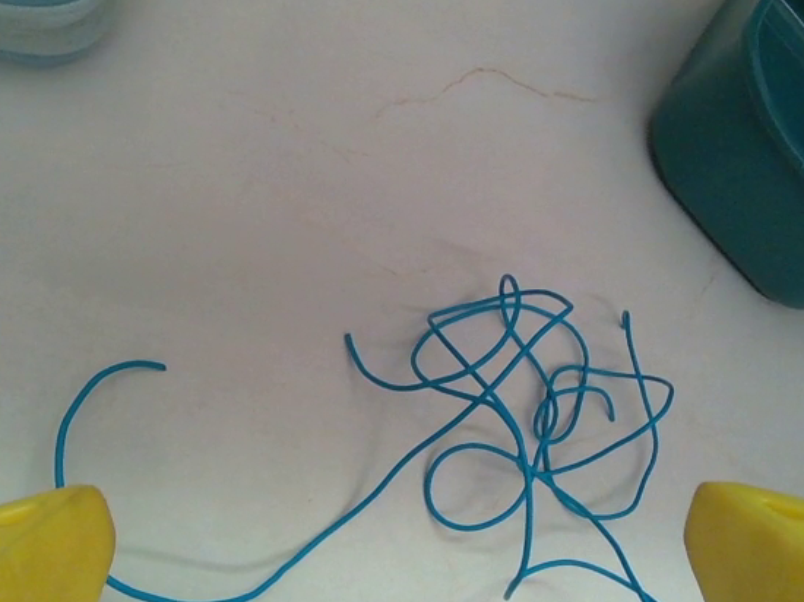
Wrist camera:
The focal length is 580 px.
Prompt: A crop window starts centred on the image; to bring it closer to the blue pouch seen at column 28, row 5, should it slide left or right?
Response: left

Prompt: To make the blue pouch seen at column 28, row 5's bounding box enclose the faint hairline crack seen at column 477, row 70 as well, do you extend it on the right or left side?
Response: right

